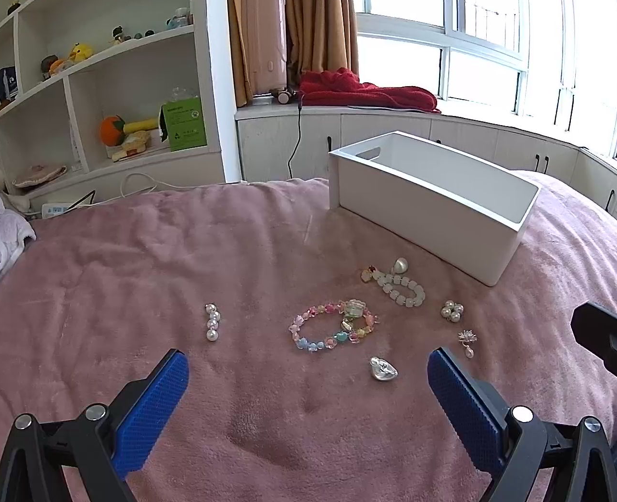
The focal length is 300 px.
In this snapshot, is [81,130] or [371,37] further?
[371,37]

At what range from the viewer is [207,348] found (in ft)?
0.90

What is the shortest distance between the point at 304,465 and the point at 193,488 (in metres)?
0.09

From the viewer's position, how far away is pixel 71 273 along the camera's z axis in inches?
14.93

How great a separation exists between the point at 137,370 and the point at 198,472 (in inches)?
5.05

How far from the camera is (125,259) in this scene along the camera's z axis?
1.314 ft

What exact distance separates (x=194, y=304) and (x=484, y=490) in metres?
0.35

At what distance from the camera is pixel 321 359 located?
26.5 cm

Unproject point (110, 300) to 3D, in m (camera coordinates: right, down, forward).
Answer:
(-0.268, 0.063, 0.333)

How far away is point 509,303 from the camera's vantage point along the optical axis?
297 mm

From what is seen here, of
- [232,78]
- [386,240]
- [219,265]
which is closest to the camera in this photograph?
[219,265]

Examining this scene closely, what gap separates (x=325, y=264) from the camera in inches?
14.82

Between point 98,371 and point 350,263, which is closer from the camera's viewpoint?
point 98,371

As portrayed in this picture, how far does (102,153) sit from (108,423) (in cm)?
85.6

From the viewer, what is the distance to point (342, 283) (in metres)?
0.35

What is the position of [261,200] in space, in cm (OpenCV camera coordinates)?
(-8.3, -9.1, 52.0)

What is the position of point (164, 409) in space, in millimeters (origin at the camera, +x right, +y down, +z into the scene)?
(-49, 53, 81)

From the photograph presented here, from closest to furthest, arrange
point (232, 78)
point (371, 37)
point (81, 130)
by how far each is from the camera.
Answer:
point (81, 130) → point (232, 78) → point (371, 37)

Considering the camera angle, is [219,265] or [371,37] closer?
[219,265]

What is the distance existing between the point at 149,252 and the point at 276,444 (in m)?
0.34

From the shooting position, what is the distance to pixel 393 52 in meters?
1.33

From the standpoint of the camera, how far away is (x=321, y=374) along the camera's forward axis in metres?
0.25

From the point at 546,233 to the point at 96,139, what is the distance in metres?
1.05
